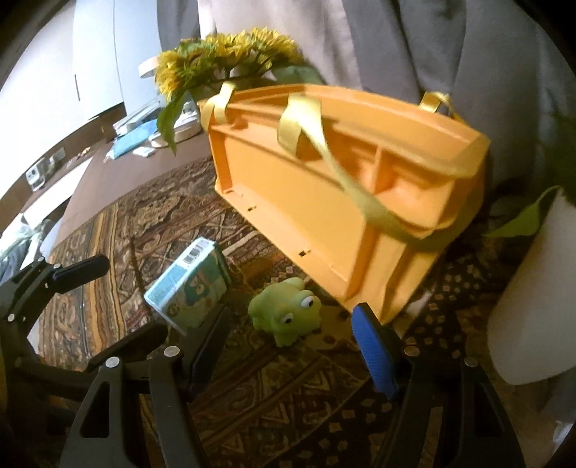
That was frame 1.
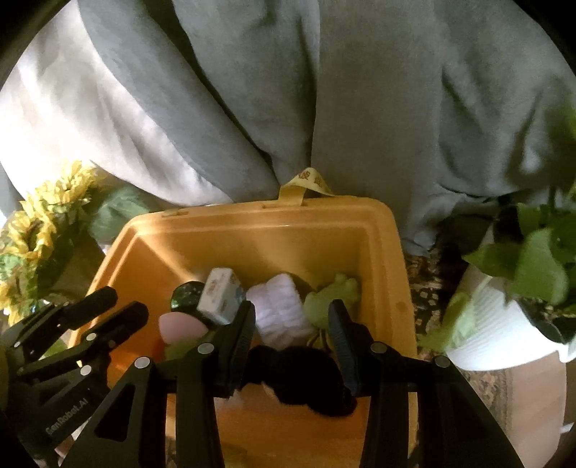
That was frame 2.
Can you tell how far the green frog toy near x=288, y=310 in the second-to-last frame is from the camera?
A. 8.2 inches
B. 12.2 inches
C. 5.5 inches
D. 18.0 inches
C. 5.5 inches
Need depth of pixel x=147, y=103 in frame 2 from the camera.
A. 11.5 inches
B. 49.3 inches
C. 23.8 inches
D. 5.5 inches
D. 5.5 inches
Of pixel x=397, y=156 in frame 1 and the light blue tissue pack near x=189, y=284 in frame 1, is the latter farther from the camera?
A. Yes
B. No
A. Yes
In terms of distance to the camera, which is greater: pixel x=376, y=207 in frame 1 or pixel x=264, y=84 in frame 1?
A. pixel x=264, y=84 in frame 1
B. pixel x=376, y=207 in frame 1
A. pixel x=264, y=84 in frame 1
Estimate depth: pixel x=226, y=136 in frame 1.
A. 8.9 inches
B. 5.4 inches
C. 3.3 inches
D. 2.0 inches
A. 8.9 inches
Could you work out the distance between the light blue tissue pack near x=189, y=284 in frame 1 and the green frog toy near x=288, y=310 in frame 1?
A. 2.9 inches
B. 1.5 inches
A. 2.9 inches
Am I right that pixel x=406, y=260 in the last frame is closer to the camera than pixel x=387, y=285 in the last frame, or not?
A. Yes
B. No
B. No
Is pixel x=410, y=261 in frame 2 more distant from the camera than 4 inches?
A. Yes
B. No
A. Yes
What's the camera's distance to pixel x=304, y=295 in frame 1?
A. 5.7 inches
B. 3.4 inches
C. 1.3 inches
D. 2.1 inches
A. 5.7 inches
